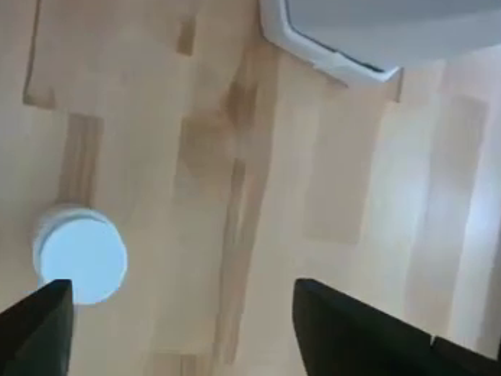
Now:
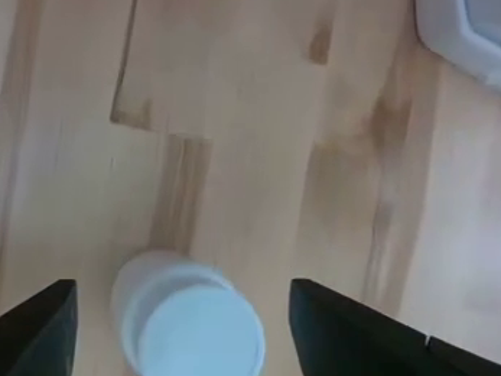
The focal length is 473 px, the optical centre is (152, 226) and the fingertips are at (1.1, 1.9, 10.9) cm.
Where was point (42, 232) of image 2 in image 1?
out of view
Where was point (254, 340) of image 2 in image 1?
[120, 256]
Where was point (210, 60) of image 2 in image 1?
[100, 53]
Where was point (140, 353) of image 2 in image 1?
[42, 267]
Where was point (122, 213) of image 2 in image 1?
[35, 174]
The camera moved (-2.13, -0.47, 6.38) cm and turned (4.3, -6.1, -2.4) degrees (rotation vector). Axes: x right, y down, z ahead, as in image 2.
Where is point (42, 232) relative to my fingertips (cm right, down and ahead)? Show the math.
Same point in image 1: out of view, so can't triangulate
Depth by eye ≈ 18.8 cm
Right of the camera = (x − centre x) × depth ÷ focal length = (42 − 152) × 18.8 ÷ 473 = -4.4 cm
Down from the camera = (y − centre y) × depth ÷ focal length = (232 − 226) × 18.8 ÷ 473 = 0.2 cm
Offset = (right, down, depth) − fingertips = (-4.4, 0.2, 18.8) − (1.1, 1.9, 10.9) = (-5.5, -1.7, 7.9) cm
Is that point where the fingertips would close? no
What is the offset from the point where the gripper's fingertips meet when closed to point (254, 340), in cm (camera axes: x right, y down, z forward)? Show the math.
Same point in image 1: (120, 256)
Lens distortion: small
With the camera's turn undone = (120, 256) rotated by (-4.3, 6.1, 2.4) degrees = (168, 292)
Disparity in x = 168 − 254 = -86 px
Pixels from centre = 168 − 152 = 16 px
Depth = (focal length × move right − pixels from centre × move ahead) ÷ disparity = (473 × (-2.13) − 16 × 6.38) ÷ (-86) = (-1007.49 − 102.08) ÷ (-86) = -1109.57 ÷ (-86) = 12.9 cm
Right of the camera = (x − centre x) × depth ÷ focal length = (254 − 152) × 12.9 ÷ 473 = 2.8 cm
Down from the camera = (y − centre y) × depth ÷ focal length = (340 − 226) × 12.9 ÷ 473 = 3.1 cm
Offset = (right, down, depth) − fingertips = (2.8, 3.1, 12.9) − (1.1, 1.9, 10.9) = (1.7, 1.2, 2.0) cm
Is that point where the fingertips would close? no
